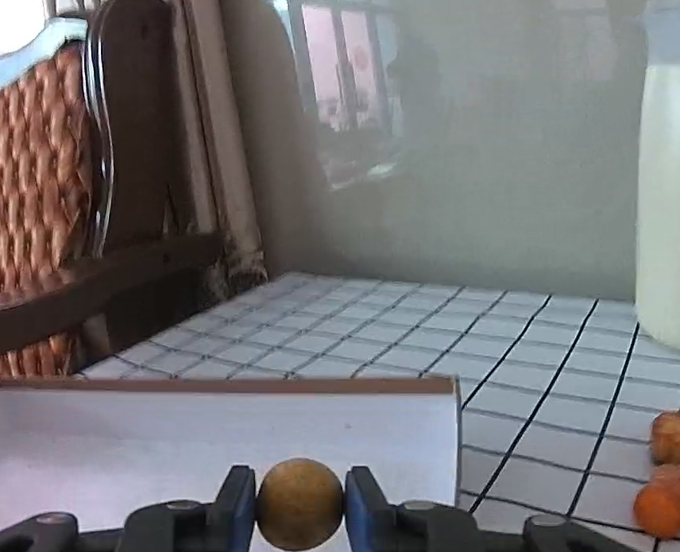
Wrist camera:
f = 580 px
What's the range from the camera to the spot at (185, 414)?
The distance from the camera to the spot at (185, 414) is 34.9 cm.
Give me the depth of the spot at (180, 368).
The distance between the camera and the spot at (180, 368) comes out to 48.3 cm.
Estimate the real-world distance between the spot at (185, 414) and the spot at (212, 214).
Between the spot at (185, 414) and the spot at (212, 214), the distance is 44.6 cm.
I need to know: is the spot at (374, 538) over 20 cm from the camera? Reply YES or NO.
NO.
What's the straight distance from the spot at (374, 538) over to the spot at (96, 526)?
The spot at (96, 526) lies at a distance from the spot at (374, 538) of about 24.7 cm.
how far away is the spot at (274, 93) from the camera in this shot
The spot at (274, 93) appears at a camera distance of 71.7 cm.
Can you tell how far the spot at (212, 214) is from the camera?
The spot at (212, 214) sits 75.7 cm from the camera.
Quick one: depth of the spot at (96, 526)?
The camera is separated from the spot at (96, 526) by 27.7 cm.
